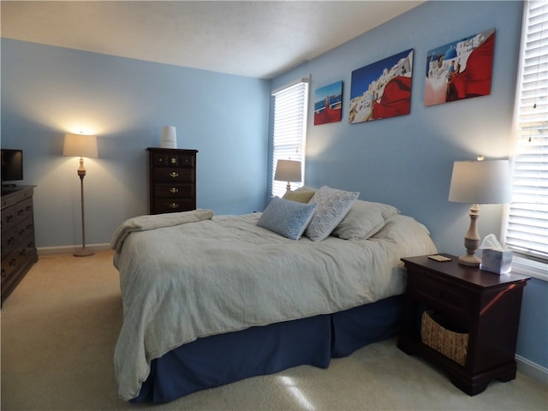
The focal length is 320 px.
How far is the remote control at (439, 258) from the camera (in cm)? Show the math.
Edge pixels: (428, 255), (451, 261)
Actual span across the view ≈ 15.4 cm
Span in the image = √((451 - 428)² + (261 - 255)²) = 24 px
Depth = focal length × actual span / span in the image = 320 × 15.4 / 24 = 205.3 cm
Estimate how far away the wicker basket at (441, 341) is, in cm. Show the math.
Edge pixels: (423, 311), (464, 365)
Actual span across the view ≈ 40.7 cm
Span in the image = √((464 - 423)² + (365 - 311)²) = 68 px
Depth = focal length × actual span / span in the image = 320 × 40.7 / 68 = 191.5 cm
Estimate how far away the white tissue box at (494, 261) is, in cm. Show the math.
Edge pixels: (481, 261), (512, 261)
Actual span across the view ≈ 18.0 cm
Span in the image = 512 - 481 = 31 px
Depth = focal length × actual span / span in the image = 320 × 18.0 / 31 = 185.8 cm
